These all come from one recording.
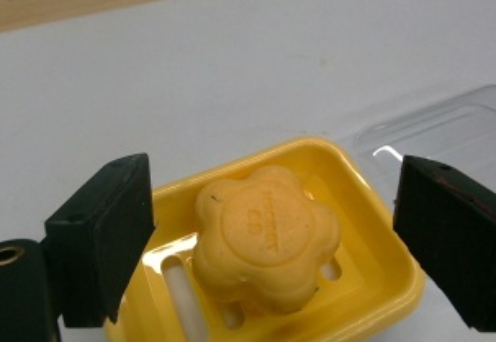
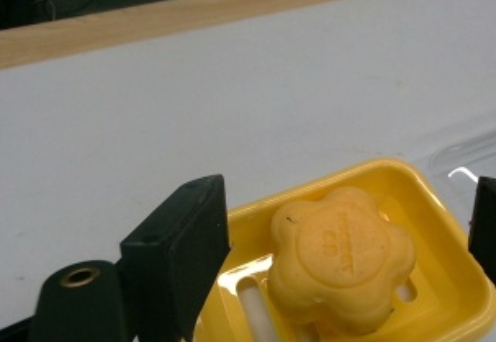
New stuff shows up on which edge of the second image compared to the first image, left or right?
Left

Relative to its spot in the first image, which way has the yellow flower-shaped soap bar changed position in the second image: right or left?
Right

